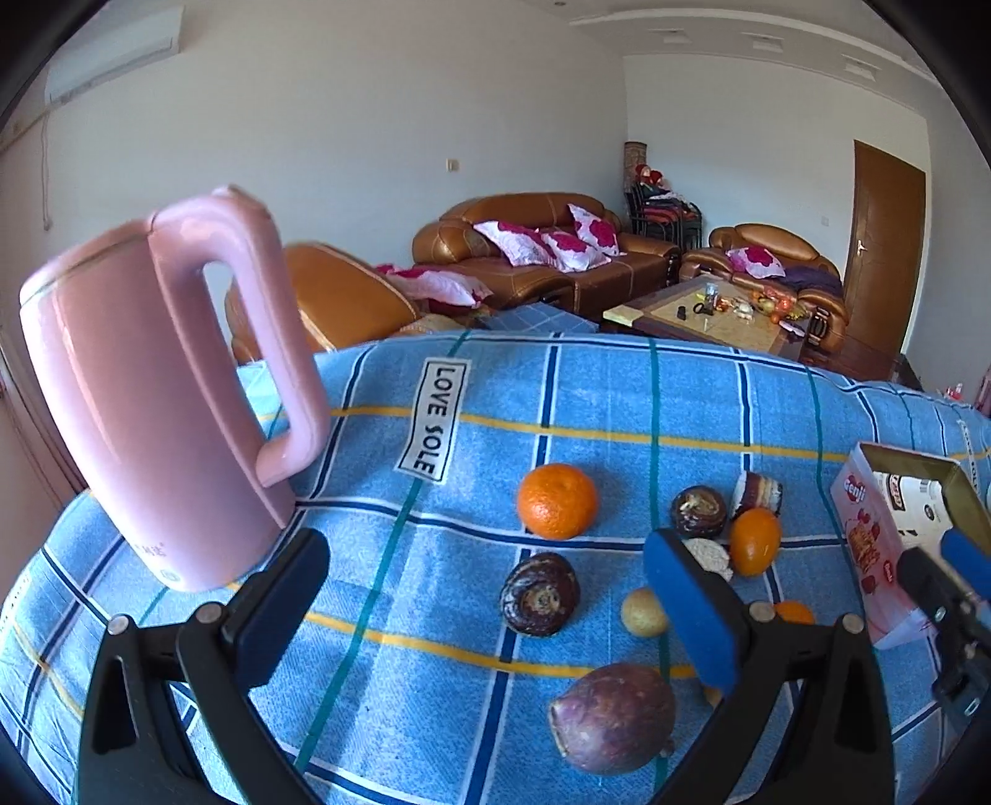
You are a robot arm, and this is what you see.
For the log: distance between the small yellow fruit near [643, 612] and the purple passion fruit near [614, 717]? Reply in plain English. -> Approximately 0.066 metres.
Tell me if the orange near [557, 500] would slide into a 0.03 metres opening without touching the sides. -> no
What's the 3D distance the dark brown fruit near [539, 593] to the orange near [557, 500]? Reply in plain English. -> roughly 0.053 metres
